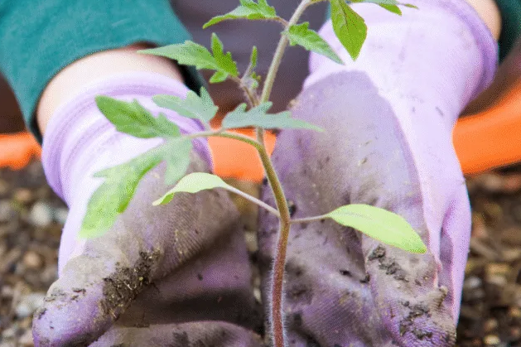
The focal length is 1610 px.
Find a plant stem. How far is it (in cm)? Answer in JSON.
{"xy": [283, 230], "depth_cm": 49.5}
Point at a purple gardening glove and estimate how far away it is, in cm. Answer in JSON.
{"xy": [404, 175], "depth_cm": 55.5}
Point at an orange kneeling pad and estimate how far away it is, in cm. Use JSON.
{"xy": [478, 139], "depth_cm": 83.8}
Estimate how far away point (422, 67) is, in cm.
60.0
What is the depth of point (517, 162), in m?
0.870
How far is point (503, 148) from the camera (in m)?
0.846
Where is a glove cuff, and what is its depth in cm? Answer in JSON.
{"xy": [426, 36], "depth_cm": 61.0}
